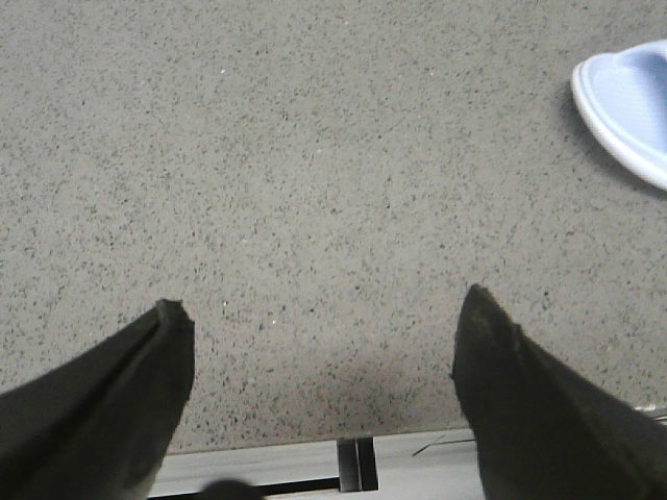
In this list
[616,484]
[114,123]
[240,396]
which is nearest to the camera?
[616,484]

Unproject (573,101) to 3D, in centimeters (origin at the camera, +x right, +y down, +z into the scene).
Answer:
(15.7, -8.2, 33.8)

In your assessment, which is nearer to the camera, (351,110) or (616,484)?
(616,484)

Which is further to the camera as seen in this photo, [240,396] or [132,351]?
[240,396]

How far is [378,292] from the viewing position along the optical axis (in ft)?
0.943

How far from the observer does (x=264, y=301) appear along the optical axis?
0.949ft

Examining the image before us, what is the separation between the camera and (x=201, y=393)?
0.269 meters

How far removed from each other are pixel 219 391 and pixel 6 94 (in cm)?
27.6

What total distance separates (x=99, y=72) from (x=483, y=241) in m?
0.297

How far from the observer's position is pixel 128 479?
84 millimetres

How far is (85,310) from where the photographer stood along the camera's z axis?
29.4cm

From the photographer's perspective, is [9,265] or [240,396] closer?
[240,396]

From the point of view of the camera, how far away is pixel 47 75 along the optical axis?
380 millimetres

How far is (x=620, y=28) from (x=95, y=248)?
0.383 m

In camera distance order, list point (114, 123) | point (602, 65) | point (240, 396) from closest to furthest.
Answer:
point (240, 396) → point (602, 65) → point (114, 123)

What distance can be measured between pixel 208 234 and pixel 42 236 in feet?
0.342

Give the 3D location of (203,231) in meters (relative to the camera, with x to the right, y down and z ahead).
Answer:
(-0.080, 0.003, 0.312)

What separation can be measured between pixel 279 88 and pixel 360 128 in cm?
6.8

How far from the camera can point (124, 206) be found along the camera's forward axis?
32.4cm

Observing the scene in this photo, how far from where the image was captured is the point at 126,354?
0.272 ft

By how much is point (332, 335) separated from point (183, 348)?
18.3 centimetres

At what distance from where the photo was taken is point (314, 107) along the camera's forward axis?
350 millimetres

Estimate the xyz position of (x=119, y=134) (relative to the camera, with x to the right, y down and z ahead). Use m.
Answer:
(-0.147, -0.063, 0.351)
